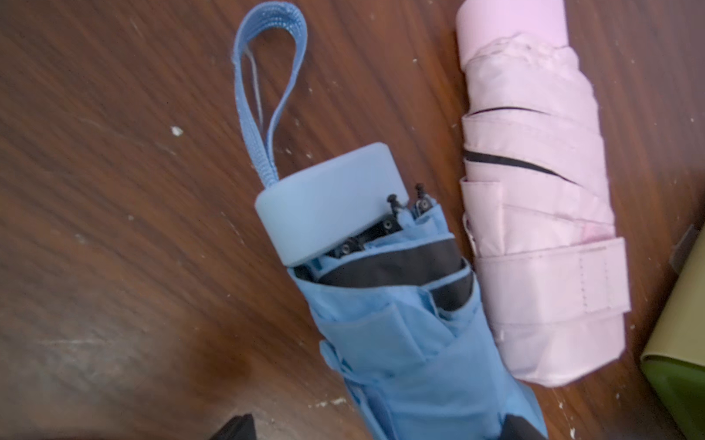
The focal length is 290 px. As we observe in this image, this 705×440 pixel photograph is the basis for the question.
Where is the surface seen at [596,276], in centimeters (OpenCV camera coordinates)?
(11.2, 2.4, 12.6)

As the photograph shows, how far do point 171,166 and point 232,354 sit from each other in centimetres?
6.5

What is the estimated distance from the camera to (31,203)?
0.300ft

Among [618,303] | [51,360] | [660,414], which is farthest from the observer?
[660,414]

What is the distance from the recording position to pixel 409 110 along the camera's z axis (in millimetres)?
139

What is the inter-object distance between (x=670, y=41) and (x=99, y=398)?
15.92 inches

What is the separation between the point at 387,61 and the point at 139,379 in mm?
147

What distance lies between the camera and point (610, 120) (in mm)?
199

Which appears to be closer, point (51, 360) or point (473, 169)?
point (51, 360)

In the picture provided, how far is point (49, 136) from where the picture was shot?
0.309 feet

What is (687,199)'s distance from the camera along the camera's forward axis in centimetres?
24.1

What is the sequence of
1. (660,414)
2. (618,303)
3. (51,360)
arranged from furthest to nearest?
(660,414) → (618,303) → (51,360)

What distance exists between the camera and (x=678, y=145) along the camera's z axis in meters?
0.237

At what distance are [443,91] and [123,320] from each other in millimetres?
156

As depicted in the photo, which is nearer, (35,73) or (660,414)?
(35,73)

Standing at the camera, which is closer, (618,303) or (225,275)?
(225,275)

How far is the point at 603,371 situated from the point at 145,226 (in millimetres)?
278

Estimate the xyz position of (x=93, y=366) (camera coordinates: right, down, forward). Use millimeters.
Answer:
(-80, 43, 92)

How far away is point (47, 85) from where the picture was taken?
0.312 ft

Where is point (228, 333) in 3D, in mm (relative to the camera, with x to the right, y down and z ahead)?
(-45, 39, 107)

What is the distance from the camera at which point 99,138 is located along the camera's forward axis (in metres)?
0.098

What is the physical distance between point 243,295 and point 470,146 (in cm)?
11.3

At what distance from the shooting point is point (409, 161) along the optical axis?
0.138 metres
